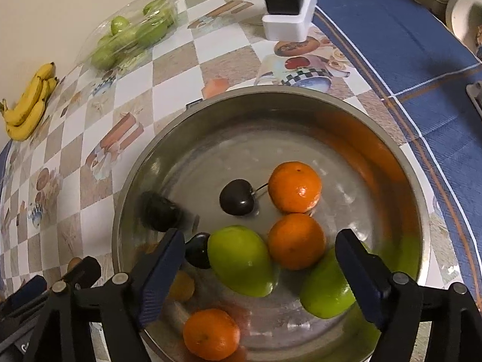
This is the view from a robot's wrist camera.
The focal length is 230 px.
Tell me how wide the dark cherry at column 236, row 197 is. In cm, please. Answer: Just about 2.7 cm.
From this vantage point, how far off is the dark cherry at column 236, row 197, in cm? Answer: The camera is 16.5 cm from the dark cherry at column 236, row 197.
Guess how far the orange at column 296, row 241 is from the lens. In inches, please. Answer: Around 5.2 in.
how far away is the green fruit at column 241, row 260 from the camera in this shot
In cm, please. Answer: Roughly 13.4 cm from the viewpoint.
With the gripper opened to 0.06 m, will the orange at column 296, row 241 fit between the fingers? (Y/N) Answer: Y
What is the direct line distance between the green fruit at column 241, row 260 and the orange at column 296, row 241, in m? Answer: approx 0.036 m
